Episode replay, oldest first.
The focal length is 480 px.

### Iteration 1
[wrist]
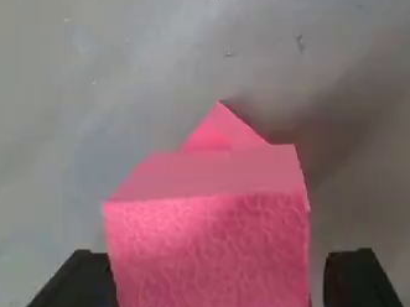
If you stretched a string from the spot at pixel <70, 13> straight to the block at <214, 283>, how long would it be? That's roughly 0.170 m.
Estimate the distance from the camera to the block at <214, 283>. About 0.144 m from the camera.
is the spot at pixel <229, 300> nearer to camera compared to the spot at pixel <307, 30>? Yes
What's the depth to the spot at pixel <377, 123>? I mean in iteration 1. Roughly 0.245 m.
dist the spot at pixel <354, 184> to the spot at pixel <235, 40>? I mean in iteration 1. Roughly 0.100 m in a straight line.

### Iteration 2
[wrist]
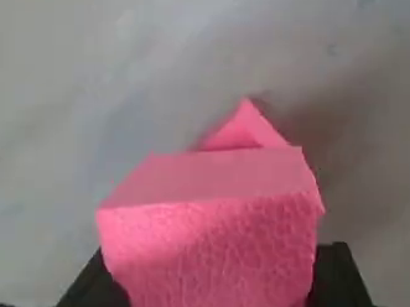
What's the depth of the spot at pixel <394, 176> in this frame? Maybe 0.261 m.
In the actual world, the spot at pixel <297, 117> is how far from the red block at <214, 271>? 0.154 m
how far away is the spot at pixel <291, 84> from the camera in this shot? About 0.255 m from the camera.

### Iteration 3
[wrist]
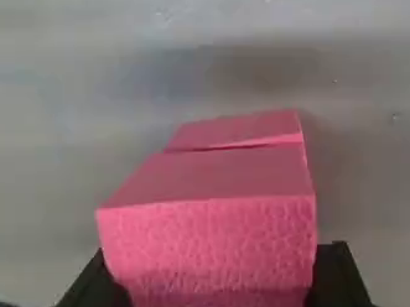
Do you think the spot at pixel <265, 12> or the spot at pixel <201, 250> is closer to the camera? The spot at pixel <201, 250>, by the look of it.
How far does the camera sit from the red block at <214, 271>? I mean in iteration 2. Estimated at 0.121 m.
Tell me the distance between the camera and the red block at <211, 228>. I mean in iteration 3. Depth: 0.119 m.
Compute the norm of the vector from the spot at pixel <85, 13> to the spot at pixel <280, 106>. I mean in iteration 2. I'd say 0.116 m.
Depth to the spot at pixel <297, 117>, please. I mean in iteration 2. Somewhere near 0.259 m.
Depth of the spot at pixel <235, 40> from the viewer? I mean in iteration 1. It's roughly 0.244 m from the lens.
